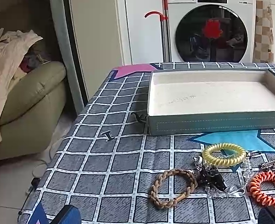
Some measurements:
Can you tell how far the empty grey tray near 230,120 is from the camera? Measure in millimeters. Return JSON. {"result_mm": 295}
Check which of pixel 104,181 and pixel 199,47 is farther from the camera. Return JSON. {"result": "pixel 199,47"}
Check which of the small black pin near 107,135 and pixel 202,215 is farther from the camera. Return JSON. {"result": "small black pin near 107,135"}
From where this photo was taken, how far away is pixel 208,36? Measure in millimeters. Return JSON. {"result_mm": 1295}
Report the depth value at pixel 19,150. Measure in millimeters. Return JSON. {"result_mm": 1054}
